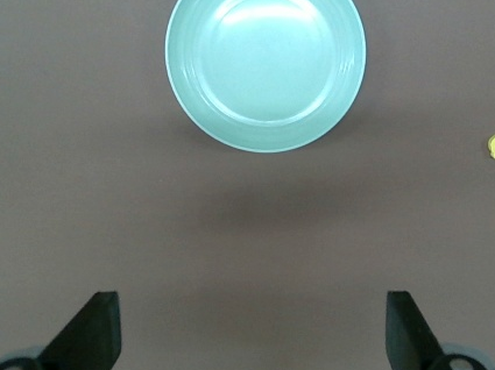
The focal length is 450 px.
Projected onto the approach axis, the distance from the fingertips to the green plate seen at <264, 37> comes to 31.1 centimetres.
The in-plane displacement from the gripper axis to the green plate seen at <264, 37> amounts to 0.9 centimetres left and 13.1 centimetres up.
